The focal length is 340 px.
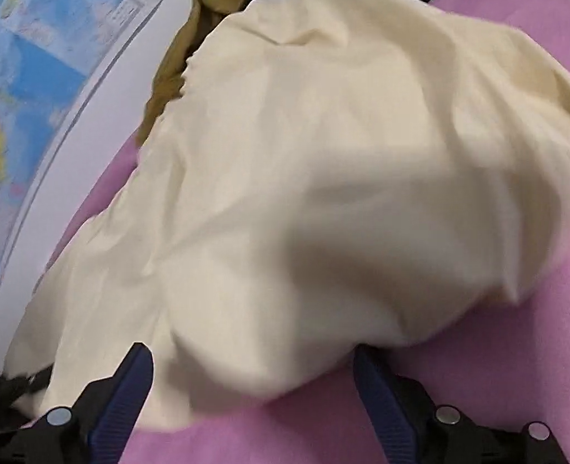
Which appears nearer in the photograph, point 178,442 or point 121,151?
point 178,442

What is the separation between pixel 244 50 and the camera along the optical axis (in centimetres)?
20.6

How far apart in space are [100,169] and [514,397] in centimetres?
60.8

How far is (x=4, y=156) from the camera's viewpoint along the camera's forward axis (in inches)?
17.53

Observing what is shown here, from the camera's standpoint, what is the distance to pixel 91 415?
0.223 feet

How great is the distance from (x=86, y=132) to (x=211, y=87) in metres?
0.377

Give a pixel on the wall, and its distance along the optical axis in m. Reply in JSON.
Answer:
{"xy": [78, 136], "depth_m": 0.468}

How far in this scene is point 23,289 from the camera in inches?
27.04

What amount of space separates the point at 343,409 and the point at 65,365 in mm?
235

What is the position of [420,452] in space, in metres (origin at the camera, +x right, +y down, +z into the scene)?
(0.033, 0.050, 0.063)

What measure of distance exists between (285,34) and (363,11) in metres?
0.060

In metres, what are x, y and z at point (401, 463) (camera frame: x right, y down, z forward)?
(0.031, 0.056, 0.068)

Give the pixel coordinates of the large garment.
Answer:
[334,189]

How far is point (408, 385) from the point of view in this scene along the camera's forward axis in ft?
0.280

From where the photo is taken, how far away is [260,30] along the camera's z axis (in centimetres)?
20.2

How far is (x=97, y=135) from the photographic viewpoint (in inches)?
18.75

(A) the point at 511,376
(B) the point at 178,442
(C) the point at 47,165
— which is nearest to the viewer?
(A) the point at 511,376

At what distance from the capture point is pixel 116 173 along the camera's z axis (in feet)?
1.672

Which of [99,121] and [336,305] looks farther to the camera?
[99,121]
